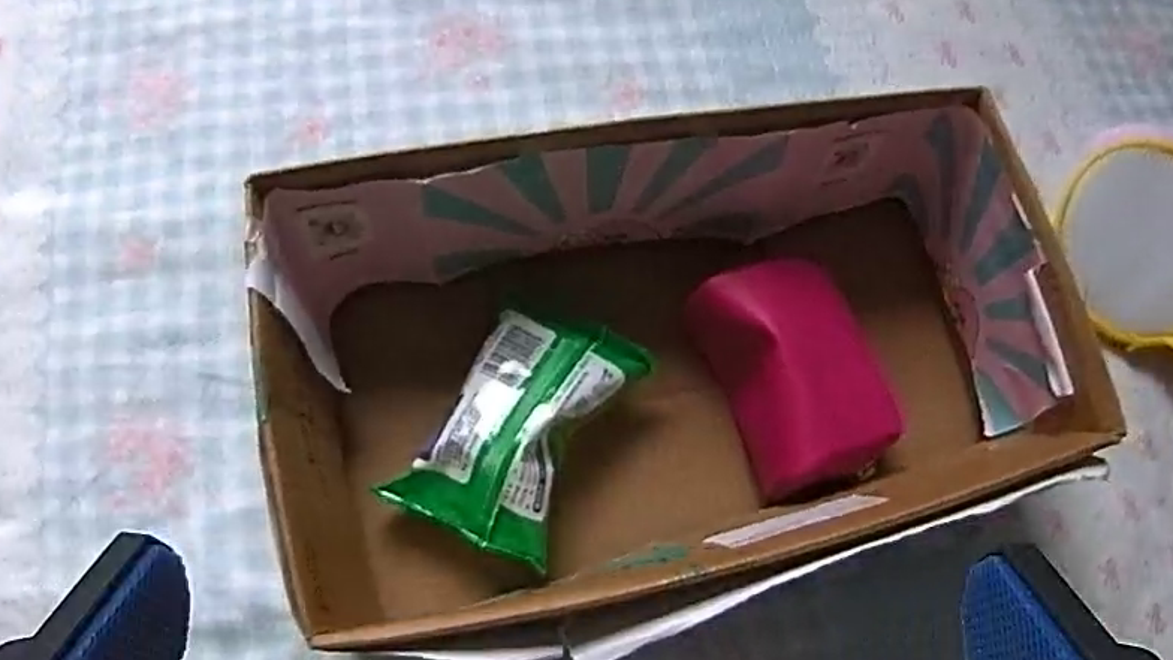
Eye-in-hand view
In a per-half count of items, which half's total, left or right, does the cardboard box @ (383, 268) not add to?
Right.
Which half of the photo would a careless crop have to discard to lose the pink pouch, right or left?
Right.
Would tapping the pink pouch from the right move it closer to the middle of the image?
Yes.
